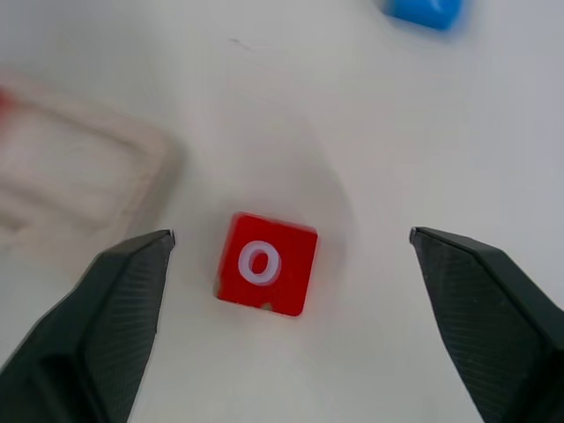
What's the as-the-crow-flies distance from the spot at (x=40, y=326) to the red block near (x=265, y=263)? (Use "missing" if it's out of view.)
Approximately 3.1 inches
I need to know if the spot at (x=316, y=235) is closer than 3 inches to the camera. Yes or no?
No
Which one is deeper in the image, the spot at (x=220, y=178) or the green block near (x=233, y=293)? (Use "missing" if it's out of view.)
missing
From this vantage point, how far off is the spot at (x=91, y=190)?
Approximately 5.5 inches
